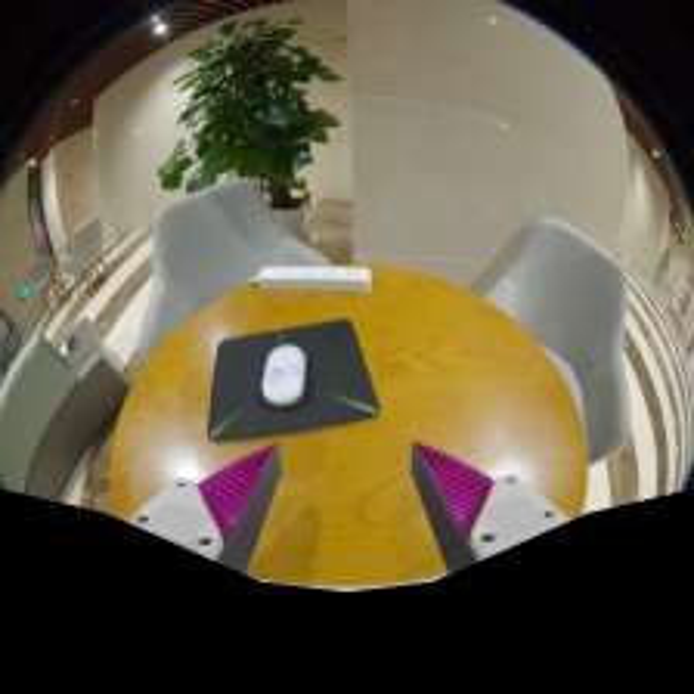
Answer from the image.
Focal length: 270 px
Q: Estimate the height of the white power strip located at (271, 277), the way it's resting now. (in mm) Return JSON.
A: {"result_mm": 29}
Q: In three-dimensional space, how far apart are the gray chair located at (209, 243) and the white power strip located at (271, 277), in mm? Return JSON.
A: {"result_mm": 634}
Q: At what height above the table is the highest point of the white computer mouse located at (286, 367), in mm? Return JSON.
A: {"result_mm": 28}
